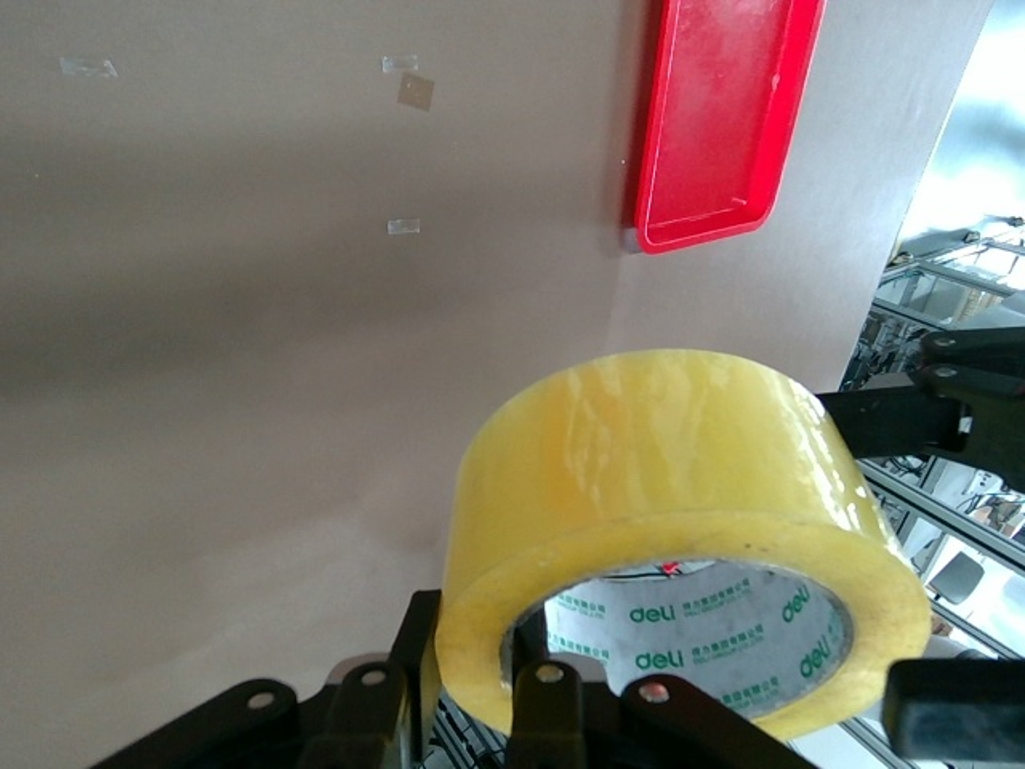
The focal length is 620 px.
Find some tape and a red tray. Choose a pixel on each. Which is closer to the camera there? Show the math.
Tape: pixel (670, 500), depth ≈ 11.0 cm
Red tray: pixel (734, 56), depth ≈ 71.9 cm
Comparison: 11.0 < 71.9
Closer: tape
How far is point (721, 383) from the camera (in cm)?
13.0
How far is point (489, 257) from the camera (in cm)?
64.2
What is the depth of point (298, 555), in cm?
66.6
